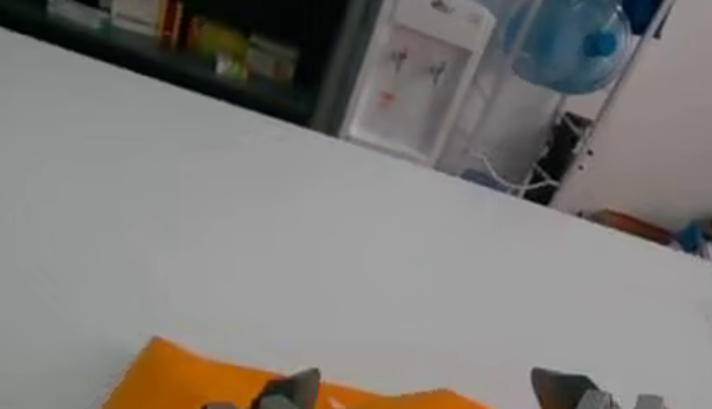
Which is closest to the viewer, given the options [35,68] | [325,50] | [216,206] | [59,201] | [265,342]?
[265,342]

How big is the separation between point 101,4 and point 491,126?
1251 mm

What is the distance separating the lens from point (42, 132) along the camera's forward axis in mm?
438

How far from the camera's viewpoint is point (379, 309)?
0.394 m

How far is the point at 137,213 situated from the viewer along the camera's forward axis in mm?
396

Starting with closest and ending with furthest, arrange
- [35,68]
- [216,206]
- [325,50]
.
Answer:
[216,206]
[35,68]
[325,50]

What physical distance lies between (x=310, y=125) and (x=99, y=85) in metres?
1.194

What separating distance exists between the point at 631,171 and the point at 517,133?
0.510m

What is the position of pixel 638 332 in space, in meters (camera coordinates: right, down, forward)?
(0.256, 0.115, 0.486)

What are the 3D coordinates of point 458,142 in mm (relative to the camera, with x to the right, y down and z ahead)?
(352, -209, 1924)

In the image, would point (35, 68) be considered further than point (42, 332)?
Yes

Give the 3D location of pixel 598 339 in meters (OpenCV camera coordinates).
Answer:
(0.205, 0.113, 0.456)

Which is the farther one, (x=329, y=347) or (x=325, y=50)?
(x=325, y=50)

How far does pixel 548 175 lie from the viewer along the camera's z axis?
1.888 m

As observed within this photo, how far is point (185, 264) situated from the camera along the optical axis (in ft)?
1.204

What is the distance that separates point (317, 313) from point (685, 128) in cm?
208.8

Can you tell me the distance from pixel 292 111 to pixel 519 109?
2.611 ft

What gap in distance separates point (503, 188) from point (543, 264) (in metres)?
1.456

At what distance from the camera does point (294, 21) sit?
177.8 centimetres

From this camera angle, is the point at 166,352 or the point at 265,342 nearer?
the point at 166,352

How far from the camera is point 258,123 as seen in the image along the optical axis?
58.0cm

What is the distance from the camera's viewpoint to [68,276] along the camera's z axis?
32.6 centimetres

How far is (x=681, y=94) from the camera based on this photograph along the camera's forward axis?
195.0 cm
